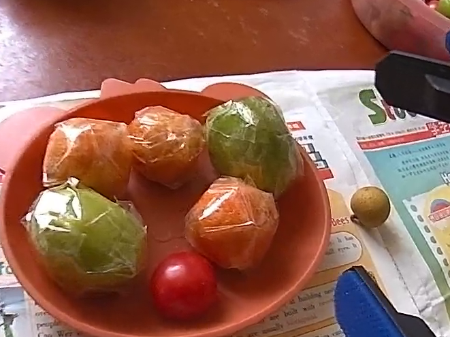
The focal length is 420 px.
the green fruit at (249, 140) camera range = 19 cm
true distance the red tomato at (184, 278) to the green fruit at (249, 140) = 7 cm
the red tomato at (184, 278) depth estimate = 17 cm
